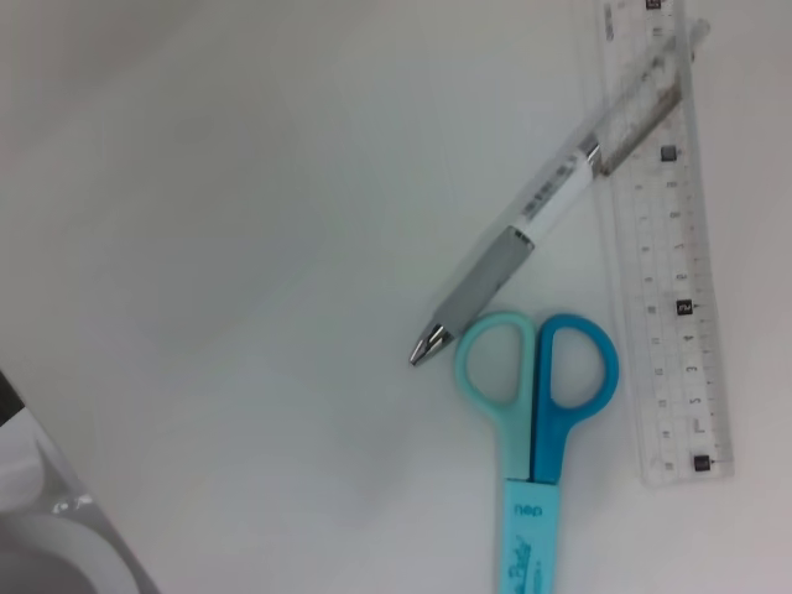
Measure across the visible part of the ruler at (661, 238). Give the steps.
Real size ~ 2.9 cm
Opposite edges: (617, 244), (705, 234)
Apparent size = sqrt((705 - 617)**2 + (244 - 234)**2) = 89 px
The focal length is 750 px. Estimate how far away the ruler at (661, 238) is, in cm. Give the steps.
Depth = focal length * real size / apparent size = 750 * 2.9 / 89 = 24.4 cm
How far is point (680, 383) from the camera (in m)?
0.247
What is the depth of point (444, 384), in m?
0.253
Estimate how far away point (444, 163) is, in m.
0.262
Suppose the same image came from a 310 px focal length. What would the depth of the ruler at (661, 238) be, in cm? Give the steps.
Depth = focal length * real size / apparent size = 310 * 2.9 / 89 = 10.1 cm
